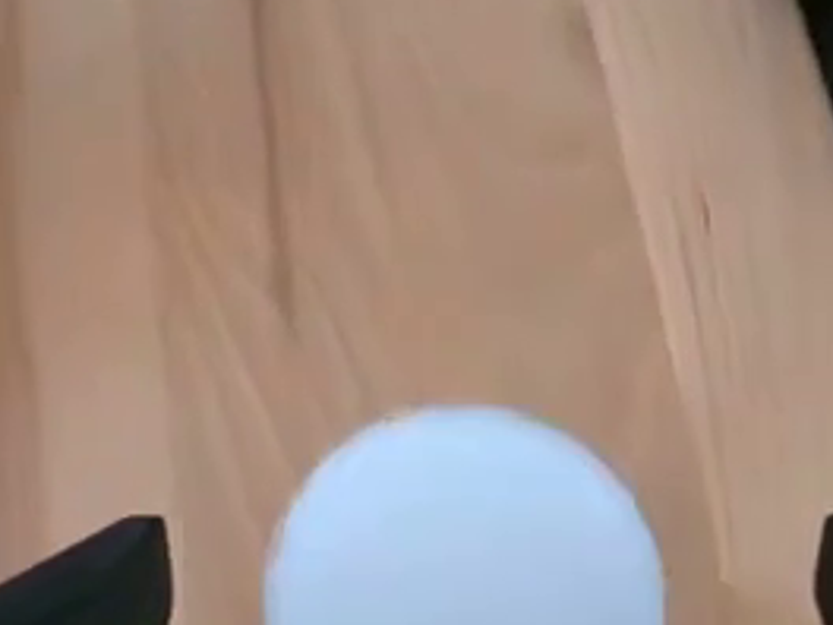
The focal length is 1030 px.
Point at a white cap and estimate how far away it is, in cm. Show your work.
Position in the image: (465, 582)
Opposite edges: (266, 610), (661, 610)
Size in the image = 661 - 266 = 395 px
Actual size: about 4.3 cm
Distance = focal length * actual size / size in the image = 1030 * 4.3 / 395 = 11.2 cm
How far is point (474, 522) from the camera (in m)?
0.115
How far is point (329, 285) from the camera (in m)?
0.196
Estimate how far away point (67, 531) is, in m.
0.182
